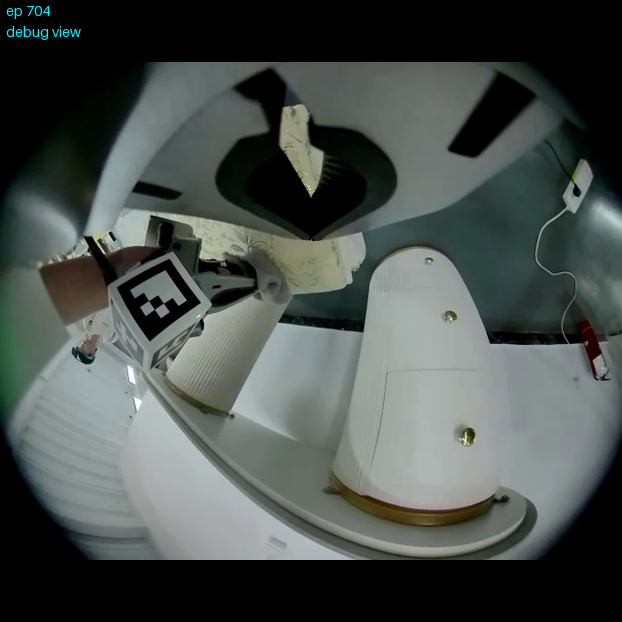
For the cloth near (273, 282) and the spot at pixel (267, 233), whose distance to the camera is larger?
The cloth near (273, 282)
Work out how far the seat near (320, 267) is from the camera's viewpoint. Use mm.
200 millimetres
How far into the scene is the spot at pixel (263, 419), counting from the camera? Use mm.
661 millimetres
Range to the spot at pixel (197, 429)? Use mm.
217 millimetres
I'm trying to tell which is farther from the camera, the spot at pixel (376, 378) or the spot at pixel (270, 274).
The spot at pixel (376, 378)
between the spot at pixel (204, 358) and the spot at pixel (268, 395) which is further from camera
The spot at pixel (268, 395)
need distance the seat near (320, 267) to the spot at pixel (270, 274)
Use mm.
75 millimetres
